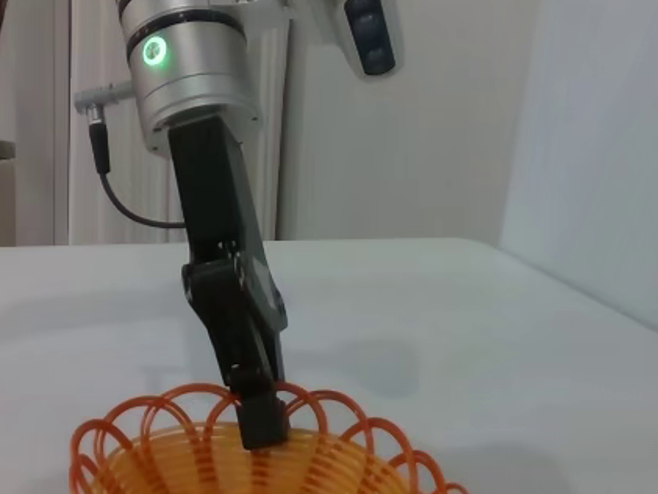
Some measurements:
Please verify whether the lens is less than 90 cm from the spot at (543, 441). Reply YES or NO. YES
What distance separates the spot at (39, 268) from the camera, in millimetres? 726
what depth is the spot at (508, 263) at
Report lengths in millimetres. 854
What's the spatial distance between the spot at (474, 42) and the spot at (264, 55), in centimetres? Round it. 70
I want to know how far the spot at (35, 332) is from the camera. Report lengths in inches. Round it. 24
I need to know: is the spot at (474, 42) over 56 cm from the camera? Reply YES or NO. YES
